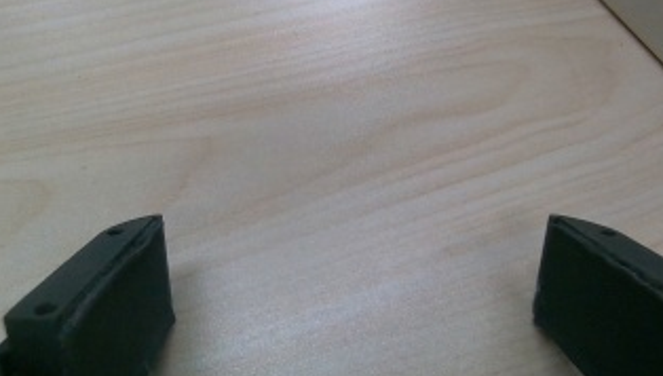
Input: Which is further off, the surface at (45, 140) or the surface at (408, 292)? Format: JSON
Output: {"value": "surface at (45, 140)"}
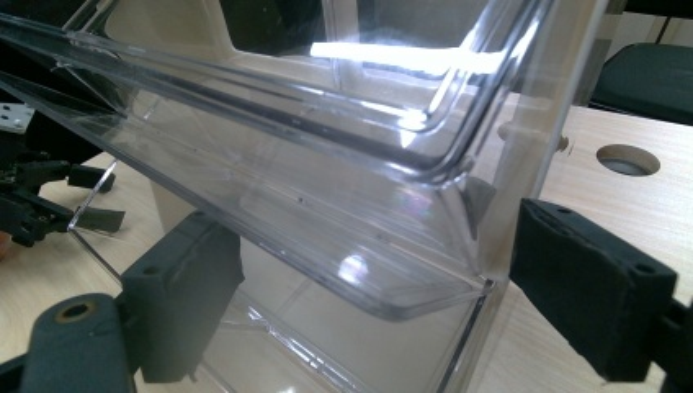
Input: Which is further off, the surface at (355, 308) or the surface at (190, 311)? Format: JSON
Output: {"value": "surface at (355, 308)"}
